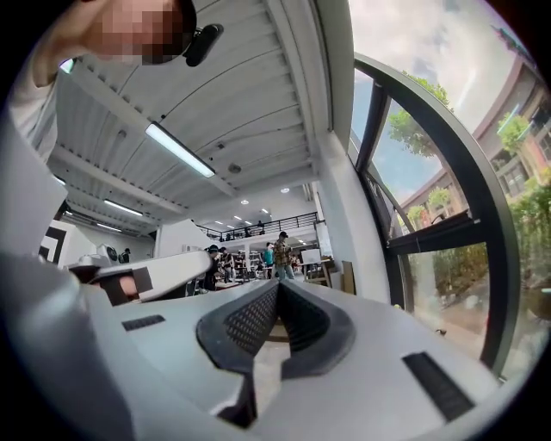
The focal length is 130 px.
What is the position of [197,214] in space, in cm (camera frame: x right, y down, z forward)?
(-237.8, -5.9, 343.7)

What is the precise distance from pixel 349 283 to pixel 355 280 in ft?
1.178

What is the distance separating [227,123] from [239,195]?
1.703 m

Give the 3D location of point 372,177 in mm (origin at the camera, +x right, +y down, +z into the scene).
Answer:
(891, -382, 1058)

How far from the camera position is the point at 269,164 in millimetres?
2409

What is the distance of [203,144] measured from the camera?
1.701 m

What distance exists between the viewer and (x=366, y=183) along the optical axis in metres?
1.090

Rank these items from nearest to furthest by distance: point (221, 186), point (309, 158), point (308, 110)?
1. point (308, 110)
2. point (309, 158)
3. point (221, 186)

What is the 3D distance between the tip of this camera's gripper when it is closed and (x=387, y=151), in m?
1.140

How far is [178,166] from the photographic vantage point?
6.600 feet

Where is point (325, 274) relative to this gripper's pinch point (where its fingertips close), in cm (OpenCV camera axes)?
(82.3, 96.7, 202.1)

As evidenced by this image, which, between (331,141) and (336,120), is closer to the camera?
(336,120)

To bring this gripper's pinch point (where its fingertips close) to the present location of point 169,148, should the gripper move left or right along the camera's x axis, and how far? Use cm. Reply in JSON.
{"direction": "left", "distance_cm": 140.9}

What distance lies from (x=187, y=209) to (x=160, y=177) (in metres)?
1.610

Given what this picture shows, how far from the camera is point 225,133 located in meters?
1.630

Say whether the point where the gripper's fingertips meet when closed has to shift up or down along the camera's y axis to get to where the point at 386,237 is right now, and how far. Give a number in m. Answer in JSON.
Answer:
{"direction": "down", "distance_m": 0.118}

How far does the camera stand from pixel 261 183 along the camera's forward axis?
112.50 inches

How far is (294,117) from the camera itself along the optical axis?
60.43 inches

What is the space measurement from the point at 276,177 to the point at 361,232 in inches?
84.18

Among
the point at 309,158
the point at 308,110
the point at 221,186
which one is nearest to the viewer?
the point at 308,110

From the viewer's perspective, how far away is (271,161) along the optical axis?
2.339 metres

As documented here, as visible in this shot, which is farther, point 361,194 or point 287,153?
point 287,153

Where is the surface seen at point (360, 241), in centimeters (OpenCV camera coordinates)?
(70.7, 21.5, 101.4)

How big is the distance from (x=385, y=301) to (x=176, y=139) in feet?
9.080

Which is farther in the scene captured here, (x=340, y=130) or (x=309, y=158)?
(x=309, y=158)

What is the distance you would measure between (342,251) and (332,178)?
1.050 m

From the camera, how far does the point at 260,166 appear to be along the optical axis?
2431mm
